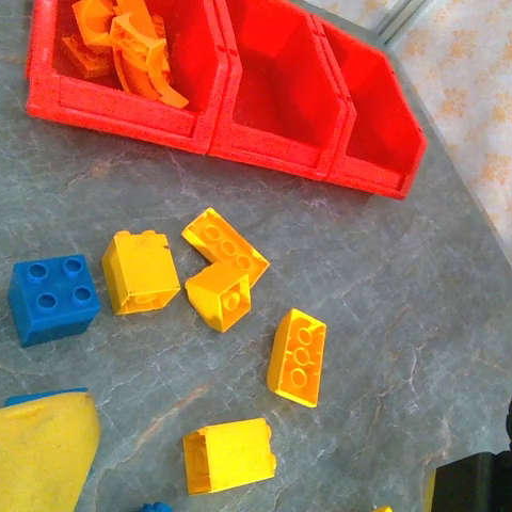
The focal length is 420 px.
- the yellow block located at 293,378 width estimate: 4 centimeters
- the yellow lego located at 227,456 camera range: 22 centimeters
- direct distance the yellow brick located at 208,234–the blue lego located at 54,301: 13 centimeters
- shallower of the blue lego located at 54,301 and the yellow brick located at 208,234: The blue lego
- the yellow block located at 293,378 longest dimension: 6 centimeters
